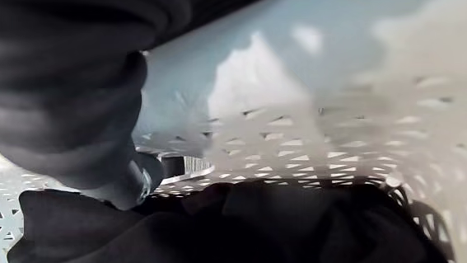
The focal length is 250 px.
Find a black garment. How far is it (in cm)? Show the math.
Pixel: (265, 255)
Edge pixels: (9, 254), (440, 254)
Apparent size = 440 − 9 = 431 px
Physical size ≈ 26.6 cm
Distance from the camera = focal length × physical size / apparent size = 250 × 26.6 / 431 = 15.4 cm
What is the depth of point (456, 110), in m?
0.07
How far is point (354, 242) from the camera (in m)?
0.15
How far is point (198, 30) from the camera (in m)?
0.06
